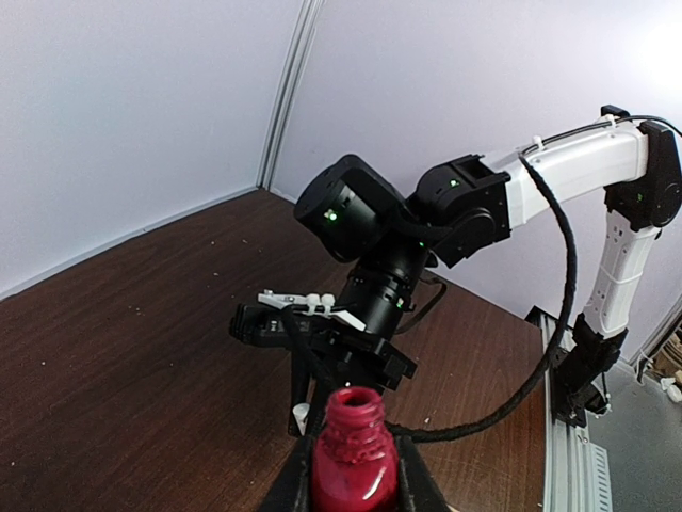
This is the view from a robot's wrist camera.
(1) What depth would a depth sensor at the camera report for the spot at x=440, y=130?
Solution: The range from the camera to the spot at x=440, y=130 is 67.4 centimeters.
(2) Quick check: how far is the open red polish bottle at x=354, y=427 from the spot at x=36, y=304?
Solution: The distance from the open red polish bottle at x=354, y=427 to the spot at x=36, y=304 is 48.7 centimeters.
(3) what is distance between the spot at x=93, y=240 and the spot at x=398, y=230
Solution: The Euclidean distance from the spot at x=93, y=240 to the spot at x=398, y=230 measures 48.3 centimeters.
